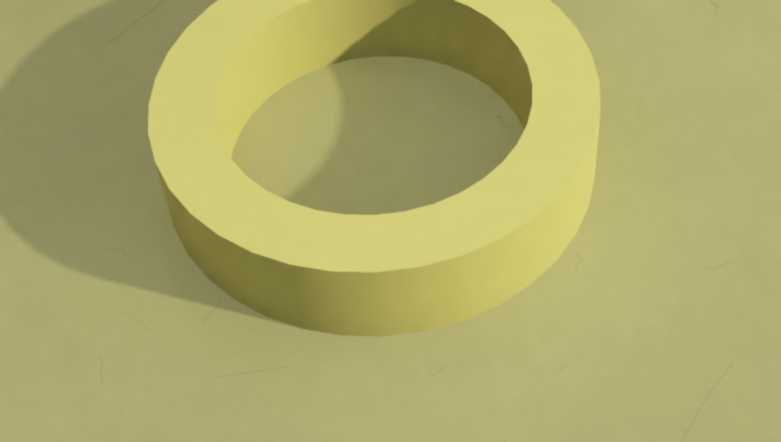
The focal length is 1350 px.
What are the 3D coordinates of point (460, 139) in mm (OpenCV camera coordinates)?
(18, -21, 345)

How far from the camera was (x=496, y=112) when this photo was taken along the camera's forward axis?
35.0 centimetres

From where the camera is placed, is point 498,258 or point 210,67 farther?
point 210,67

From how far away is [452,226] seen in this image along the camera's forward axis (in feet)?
0.97

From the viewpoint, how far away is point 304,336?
12.14 inches

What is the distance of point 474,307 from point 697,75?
9.6 cm

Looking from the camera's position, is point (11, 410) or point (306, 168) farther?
point (306, 168)

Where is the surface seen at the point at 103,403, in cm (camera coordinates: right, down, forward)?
(-6.4, 4.0, 30.0)

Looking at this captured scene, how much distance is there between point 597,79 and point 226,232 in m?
0.10

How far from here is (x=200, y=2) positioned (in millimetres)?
384

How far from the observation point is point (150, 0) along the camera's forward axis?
1.266 ft

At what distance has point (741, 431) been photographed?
286mm

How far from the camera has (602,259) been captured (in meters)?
0.32

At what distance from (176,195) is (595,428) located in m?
0.11

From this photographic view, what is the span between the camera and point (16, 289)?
322 millimetres

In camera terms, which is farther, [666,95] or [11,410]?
[666,95]

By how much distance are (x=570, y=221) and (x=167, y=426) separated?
103mm

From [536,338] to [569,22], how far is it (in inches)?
3.24

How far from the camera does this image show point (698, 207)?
32.6cm

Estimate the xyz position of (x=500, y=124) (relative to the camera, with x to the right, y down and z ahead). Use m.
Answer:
(0.028, -0.025, 0.347)

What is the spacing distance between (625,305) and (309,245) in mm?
74
